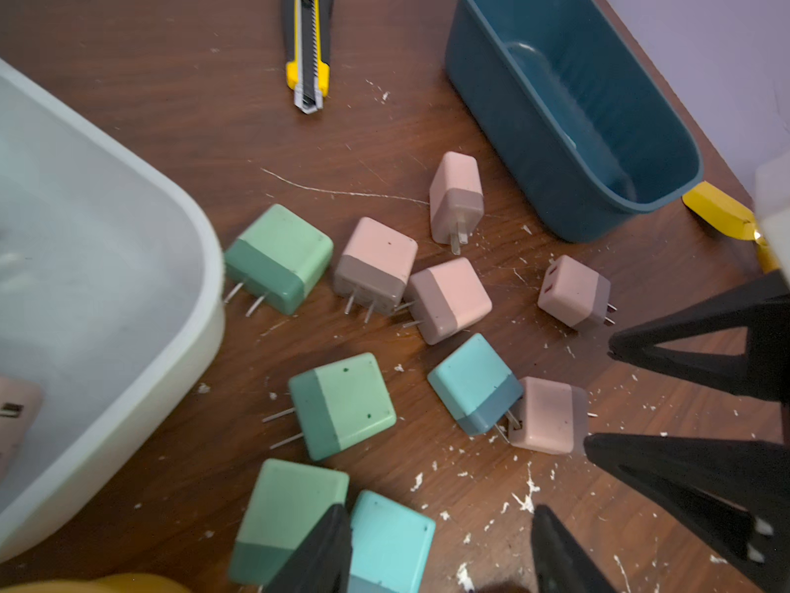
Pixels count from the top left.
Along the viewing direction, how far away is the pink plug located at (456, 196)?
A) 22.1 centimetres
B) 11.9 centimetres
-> A) 22.1 centimetres
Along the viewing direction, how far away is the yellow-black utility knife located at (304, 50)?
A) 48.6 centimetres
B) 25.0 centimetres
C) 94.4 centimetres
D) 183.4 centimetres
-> B) 25.0 centimetres
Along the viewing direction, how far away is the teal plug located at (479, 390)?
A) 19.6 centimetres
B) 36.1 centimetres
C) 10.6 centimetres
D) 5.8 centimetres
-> A) 19.6 centimetres
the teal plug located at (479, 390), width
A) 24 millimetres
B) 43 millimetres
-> B) 43 millimetres
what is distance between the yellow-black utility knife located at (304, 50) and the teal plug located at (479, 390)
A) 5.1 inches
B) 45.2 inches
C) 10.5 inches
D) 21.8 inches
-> C) 10.5 inches
